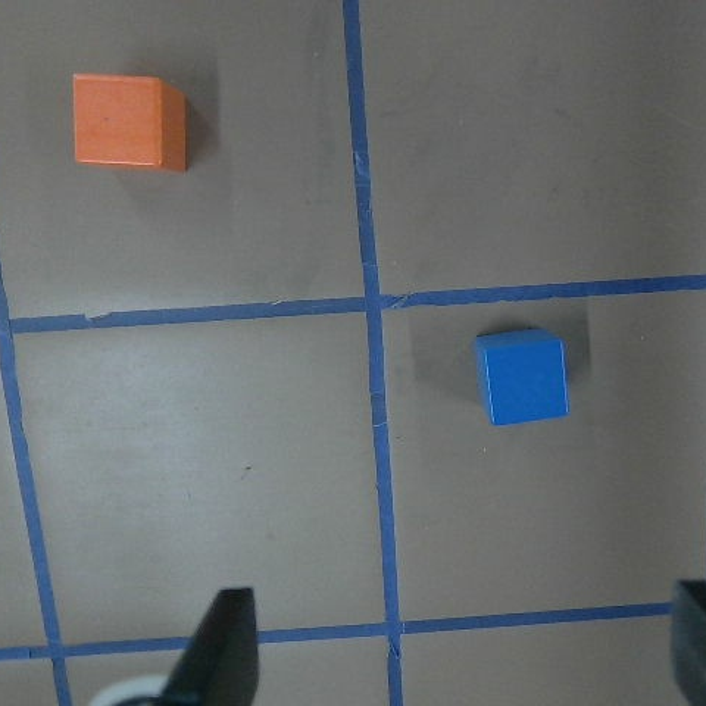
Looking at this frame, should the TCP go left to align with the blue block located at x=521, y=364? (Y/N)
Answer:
N
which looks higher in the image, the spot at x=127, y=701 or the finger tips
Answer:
the finger tips
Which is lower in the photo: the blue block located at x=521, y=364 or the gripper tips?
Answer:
the gripper tips
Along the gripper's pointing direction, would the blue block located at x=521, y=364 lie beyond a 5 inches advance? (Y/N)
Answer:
Y
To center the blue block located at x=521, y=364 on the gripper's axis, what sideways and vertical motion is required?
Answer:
right by 2.2 inches / up by 0.9 inches
